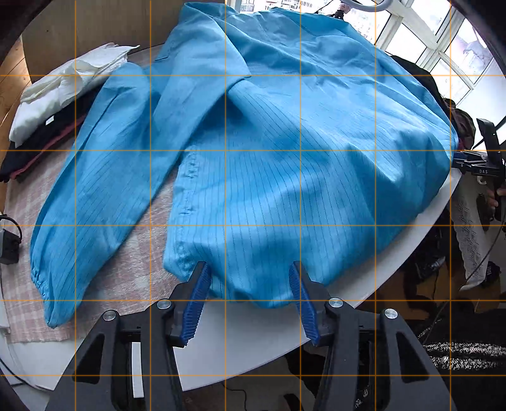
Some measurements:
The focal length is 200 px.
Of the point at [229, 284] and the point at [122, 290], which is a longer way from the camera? point at [122, 290]
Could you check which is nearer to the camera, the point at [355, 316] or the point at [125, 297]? point at [355, 316]
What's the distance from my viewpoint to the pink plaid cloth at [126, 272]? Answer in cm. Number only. 14.9
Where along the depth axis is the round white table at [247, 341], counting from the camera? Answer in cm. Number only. 14.3
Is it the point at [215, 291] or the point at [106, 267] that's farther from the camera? point at [106, 267]
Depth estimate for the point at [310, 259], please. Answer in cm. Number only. 11.9
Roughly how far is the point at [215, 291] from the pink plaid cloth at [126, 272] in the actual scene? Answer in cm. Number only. 9.8
